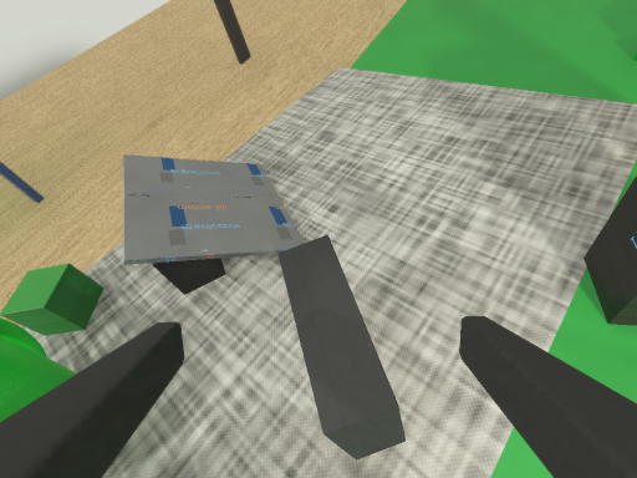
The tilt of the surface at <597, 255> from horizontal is 90 deg.
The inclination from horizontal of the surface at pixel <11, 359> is 89 deg.
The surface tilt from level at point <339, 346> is 0 deg.
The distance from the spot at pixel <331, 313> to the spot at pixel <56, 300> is 21.8 cm.
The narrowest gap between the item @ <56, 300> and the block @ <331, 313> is 18.2 cm.
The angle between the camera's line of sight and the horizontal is 48 deg.
